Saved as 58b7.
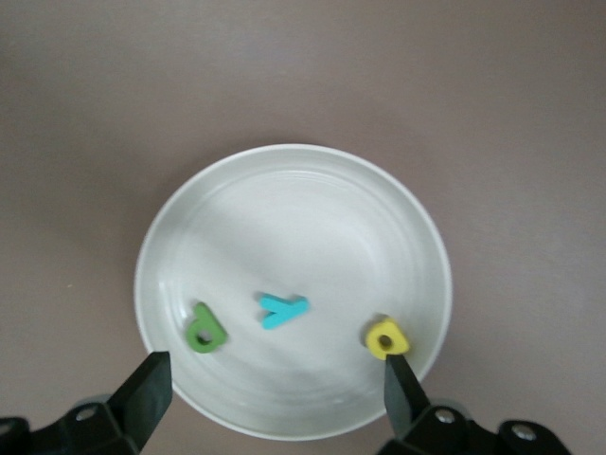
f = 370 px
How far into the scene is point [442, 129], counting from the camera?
23.6 cm

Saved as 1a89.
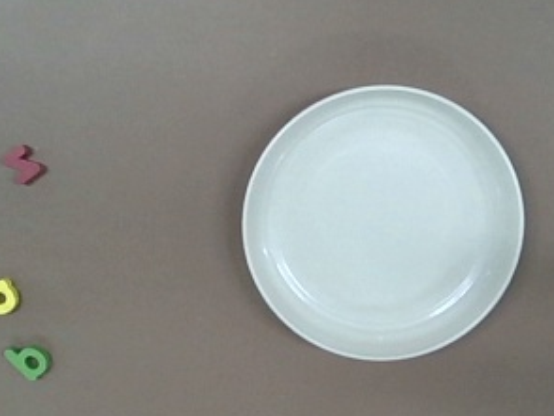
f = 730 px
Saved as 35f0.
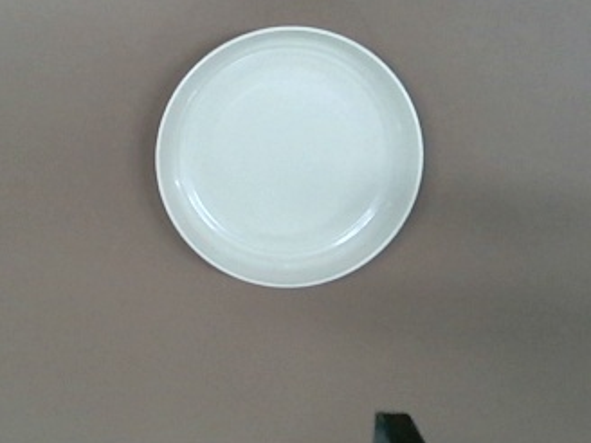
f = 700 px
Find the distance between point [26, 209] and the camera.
54.6 cm

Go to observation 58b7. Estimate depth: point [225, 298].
25.1 cm

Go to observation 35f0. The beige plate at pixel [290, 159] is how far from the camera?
54.1 cm

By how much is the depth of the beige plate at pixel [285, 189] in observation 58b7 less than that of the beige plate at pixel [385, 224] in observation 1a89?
29.9 cm

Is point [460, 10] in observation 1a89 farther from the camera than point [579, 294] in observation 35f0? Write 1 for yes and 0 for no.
0

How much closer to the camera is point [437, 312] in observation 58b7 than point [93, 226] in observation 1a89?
32.4 cm

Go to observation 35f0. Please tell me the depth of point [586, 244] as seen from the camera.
57.9 cm

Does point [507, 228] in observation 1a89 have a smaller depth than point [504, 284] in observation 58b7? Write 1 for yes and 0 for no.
0

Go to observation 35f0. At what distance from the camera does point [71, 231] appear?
55.3 cm

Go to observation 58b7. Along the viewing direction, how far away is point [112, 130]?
23.5 cm

